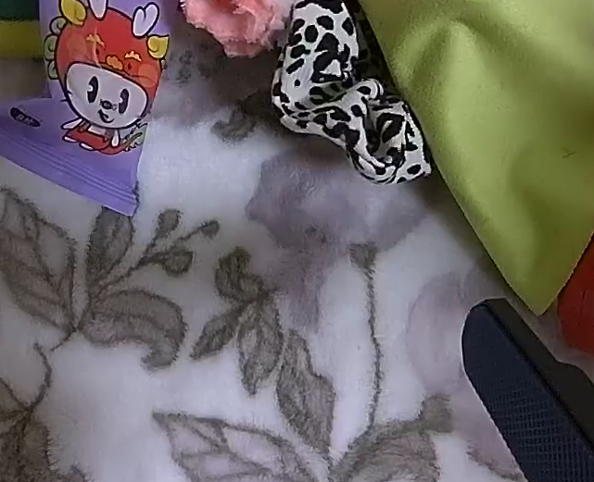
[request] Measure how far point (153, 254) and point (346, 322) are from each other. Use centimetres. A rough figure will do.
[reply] Roughly 6 cm.
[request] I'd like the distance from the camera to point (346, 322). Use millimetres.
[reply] Point (346, 322) sits about 177 mm away.
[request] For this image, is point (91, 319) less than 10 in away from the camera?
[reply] Yes.
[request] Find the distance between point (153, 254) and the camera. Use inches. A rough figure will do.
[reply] Around 7 in.
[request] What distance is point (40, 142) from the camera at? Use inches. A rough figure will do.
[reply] It's 6 in away.
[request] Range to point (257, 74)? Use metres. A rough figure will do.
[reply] That's 0.20 m.
